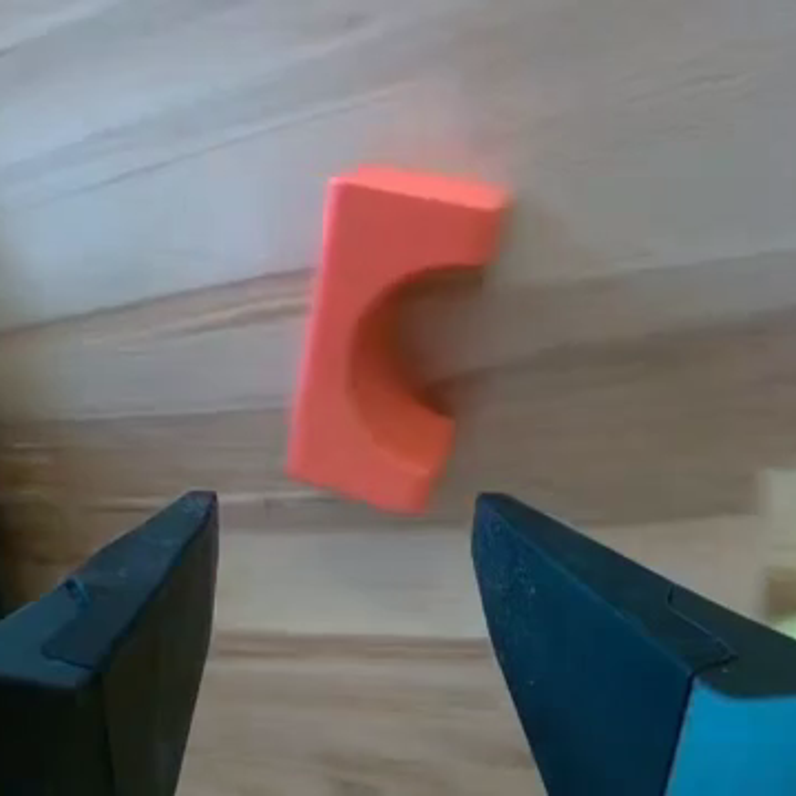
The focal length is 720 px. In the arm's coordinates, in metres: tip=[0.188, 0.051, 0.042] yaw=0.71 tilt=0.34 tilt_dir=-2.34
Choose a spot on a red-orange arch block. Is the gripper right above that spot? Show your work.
Red-orange arch block: pixel (381, 334)
Going straight down, the gripper lands at: (420, 410)
Gap right in the image ~ -0.010 m
Gap up in the image ~ 0.015 m
Image right, in the arm's axes = (cos(yaw), sin(yaw)) = (cos(0.71), sin(0.71)) = (0.758, 0.652)
Image up, in the arm's axes = (-sin(yaw), cos(yaw)) = (-0.652, 0.758)
Move = gap right * image right + gap up * image up = -0.010 * (0.758, 0.652) + 0.015 * (-0.652, 0.758) = (-0.017, 0.005) m
Goal = tip + move = (0.188, 0.051) + (-0.017, 0.005) = (0.171, 0.056) m
Distance to move = sqrt((-0.017)**2 + 0.005**2) = 0.018 m
Lined up (within 0.02 m)? 0.018 < 0.02, so yes
